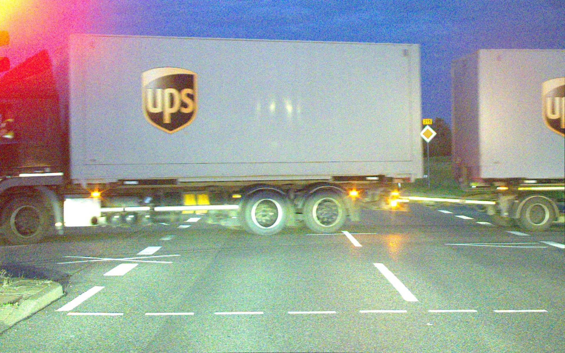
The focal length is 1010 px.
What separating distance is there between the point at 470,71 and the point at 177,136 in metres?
7.92

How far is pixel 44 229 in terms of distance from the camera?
19.1 m

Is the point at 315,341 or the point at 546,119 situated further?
the point at 546,119

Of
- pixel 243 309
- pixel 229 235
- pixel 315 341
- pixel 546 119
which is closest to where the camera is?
pixel 315 341

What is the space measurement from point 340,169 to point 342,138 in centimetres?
62

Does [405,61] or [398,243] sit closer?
[398,243]

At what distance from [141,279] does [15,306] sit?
3336 millimetres

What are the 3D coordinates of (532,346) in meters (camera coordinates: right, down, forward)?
(2.07, 1.42, 8.30)

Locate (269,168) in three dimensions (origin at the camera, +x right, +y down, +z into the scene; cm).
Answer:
(-23, -8, 2035)

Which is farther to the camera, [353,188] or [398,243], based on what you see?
[353,188]

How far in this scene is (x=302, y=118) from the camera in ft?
67.5

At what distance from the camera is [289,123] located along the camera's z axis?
67.2 ft

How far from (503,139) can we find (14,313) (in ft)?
46.7

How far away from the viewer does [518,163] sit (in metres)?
21.6

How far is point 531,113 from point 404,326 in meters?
13.4

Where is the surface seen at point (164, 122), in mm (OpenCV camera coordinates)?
(-2260, -978, 19692)

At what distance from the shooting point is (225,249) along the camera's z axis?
17.2 metres

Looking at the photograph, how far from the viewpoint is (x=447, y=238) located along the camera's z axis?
20.0 meters

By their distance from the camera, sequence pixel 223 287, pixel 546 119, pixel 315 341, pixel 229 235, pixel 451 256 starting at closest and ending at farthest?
pixel 315 341, pixel 223 287, pixel 451 256, pixel 229 235, pixel 546 119

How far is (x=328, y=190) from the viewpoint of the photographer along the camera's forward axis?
20942 mm

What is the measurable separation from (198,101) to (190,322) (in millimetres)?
10843

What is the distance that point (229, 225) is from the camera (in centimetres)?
2374

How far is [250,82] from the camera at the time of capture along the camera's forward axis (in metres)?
20.2
